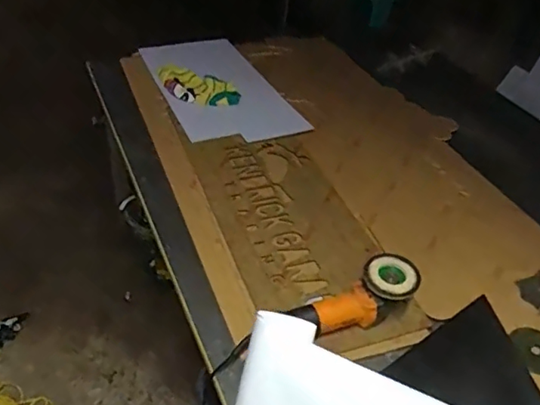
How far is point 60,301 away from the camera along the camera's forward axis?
1.971 metres

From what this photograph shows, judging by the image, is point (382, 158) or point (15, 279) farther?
point (15, 279)

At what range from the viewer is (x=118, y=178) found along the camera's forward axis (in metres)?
1.993

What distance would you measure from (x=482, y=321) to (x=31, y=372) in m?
1.446

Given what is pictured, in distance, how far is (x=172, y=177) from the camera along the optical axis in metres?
1.336

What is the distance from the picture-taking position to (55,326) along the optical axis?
6.233 feet

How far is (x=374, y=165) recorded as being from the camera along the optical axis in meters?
1.381

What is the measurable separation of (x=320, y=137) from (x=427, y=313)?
22.56 inches

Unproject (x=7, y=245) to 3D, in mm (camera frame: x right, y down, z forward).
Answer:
(-1038, 169, 2155)

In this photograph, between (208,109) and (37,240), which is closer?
(208,109)

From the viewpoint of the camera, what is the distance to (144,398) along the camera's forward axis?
1.716 meters

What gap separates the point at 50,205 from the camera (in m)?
2.264

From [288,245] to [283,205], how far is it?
0.393 feet

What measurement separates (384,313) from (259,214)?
35.7 cm

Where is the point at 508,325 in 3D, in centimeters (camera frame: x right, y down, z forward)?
(45.0, 23.2, 105.9)

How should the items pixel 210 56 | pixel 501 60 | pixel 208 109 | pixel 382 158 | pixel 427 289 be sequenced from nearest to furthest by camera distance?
pixel 427 289 < pixel 382 158 < pixel 208 109 < pixel 210 56 < pixel 501 60

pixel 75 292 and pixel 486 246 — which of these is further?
pixel 75 292

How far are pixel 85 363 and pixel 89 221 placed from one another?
24.53 inches

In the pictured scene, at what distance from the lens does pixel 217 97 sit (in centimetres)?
162.3

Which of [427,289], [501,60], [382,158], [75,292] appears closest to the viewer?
[427,289]

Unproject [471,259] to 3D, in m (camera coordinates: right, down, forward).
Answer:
(0.424, 0.120, 1.178)

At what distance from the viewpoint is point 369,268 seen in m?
0.995

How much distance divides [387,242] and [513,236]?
0.918ft
